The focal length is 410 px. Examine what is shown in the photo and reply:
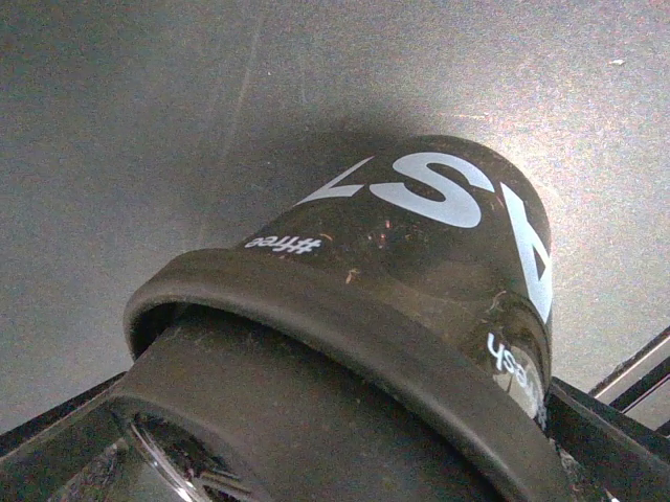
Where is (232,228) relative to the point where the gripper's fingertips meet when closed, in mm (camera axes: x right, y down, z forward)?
(-40, -43, 62)

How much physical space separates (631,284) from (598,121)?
71 millimetres

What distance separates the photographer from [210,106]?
142 mm

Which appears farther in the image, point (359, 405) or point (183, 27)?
point (183, 27)

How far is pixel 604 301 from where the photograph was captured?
0.171 m

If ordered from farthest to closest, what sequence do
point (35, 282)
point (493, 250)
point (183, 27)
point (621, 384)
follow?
point (621, 384)
point (35, 282)
point (183, 27)
point (493, 250)

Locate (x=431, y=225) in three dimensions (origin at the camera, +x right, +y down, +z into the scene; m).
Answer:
(0.017, -0.005, 0.074)

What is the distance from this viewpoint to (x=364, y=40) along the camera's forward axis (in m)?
0.136

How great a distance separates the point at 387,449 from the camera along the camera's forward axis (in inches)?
1.88

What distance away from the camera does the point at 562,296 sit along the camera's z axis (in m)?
0.170

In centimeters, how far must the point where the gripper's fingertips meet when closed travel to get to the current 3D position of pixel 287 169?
8.6

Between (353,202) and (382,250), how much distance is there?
0.050 ft

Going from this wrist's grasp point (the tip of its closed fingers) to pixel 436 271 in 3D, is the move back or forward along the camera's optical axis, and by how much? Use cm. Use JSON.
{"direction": "back", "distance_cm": 3.0}

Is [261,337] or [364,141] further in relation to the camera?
[364,141]

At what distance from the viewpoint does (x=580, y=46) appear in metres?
0.138

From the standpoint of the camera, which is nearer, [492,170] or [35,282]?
[492,170]

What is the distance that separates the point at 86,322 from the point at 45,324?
1.7cm

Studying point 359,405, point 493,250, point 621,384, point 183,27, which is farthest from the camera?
point 621,384

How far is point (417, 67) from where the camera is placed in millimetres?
139

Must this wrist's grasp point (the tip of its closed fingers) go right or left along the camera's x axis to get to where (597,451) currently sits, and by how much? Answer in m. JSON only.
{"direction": "right", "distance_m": 0.043}

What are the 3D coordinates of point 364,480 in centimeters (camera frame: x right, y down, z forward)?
(0.3, 2.6, 4.7)

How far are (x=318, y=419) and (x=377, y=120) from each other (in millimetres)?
119

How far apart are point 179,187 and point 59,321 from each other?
0.081 m

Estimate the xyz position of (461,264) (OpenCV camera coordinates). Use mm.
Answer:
(21, 2, 69)

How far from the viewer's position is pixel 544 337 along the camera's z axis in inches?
2.98

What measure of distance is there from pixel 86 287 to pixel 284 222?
13.0 centimetres

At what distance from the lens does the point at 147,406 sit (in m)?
0.056
